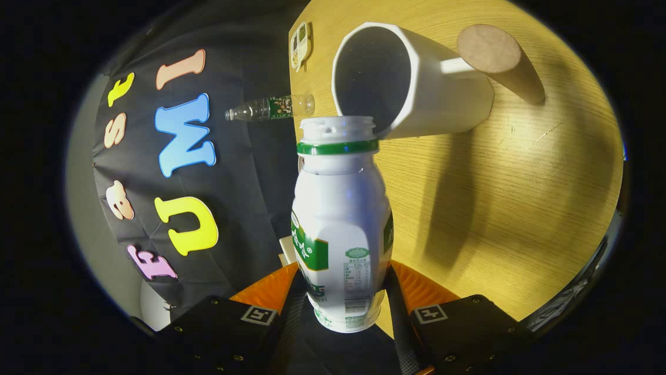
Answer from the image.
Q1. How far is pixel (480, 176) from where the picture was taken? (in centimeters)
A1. 13.7 centimeters

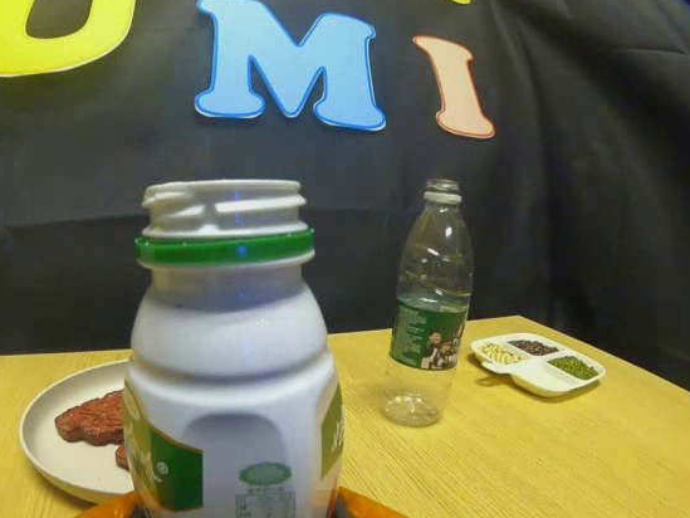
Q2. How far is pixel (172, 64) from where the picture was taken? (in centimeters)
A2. 49.1 centimeters

